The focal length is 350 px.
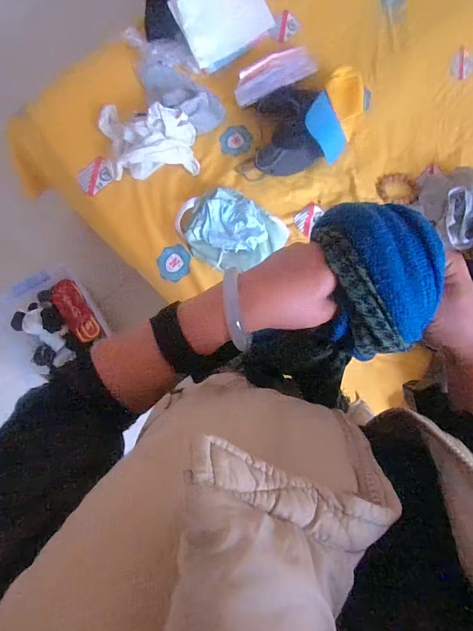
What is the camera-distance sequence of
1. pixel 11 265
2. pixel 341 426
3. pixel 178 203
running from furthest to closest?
pixel 11 265 > pixel 178 203 > pixel 341 426

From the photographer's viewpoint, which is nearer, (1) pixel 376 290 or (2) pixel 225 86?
(1) pixel 376 290

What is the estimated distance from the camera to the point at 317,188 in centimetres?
90.9

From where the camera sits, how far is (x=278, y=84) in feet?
2.900

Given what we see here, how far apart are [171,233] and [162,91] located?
364 mm

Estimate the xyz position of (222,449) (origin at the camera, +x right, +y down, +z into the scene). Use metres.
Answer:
(-0.006, 0.053, 0.139)

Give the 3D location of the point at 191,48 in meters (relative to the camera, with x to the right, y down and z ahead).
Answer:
(-0.110, -0.655, 0.866)

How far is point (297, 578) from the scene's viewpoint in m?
0.112

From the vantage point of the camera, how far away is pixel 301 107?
903mm

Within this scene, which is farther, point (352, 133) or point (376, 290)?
point (352, 133)

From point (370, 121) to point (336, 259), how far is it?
0.820m

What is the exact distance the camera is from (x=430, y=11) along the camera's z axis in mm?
1271

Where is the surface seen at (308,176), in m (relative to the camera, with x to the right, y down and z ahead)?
(0.185, -0.359, 0.910)

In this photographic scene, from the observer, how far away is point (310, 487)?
15.1cm

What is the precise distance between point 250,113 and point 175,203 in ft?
1.098

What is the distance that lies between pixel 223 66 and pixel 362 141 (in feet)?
1.316

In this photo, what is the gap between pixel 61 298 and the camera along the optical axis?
1.159 m

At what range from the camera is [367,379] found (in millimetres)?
798

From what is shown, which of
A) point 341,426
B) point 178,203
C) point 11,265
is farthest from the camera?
point 11,265

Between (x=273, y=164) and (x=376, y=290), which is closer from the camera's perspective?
(x=376, y=290)

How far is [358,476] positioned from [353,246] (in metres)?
0.160

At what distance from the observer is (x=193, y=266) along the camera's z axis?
2.743 feet

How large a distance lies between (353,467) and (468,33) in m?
1.617
